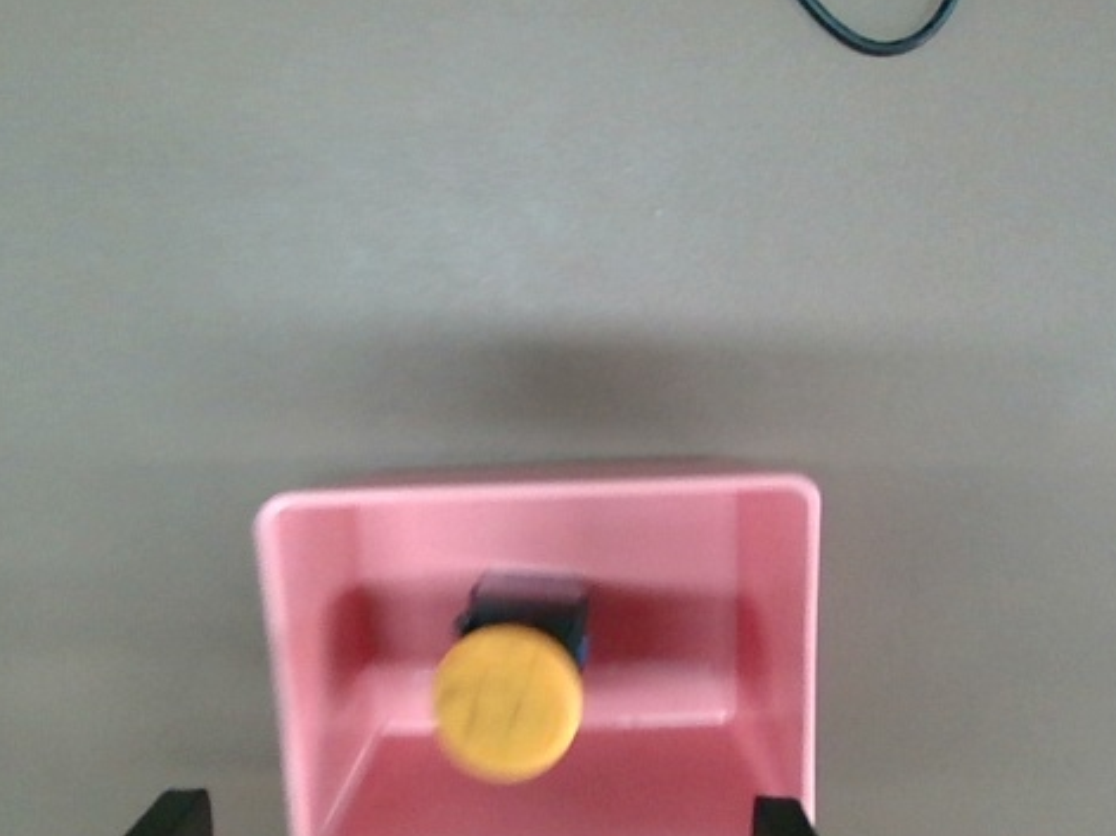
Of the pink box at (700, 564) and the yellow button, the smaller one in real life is the yellow button.
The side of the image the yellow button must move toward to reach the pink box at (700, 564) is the right.
